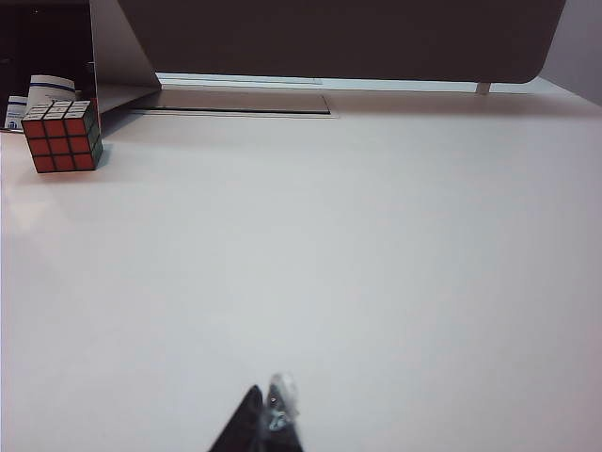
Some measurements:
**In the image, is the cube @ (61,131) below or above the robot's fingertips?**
above

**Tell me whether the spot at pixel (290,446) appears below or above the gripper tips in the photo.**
below

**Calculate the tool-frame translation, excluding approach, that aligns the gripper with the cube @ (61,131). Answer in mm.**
left by 246 millimetres, then down by 65 millimetres

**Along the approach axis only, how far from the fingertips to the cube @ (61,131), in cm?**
35.2 centimetres

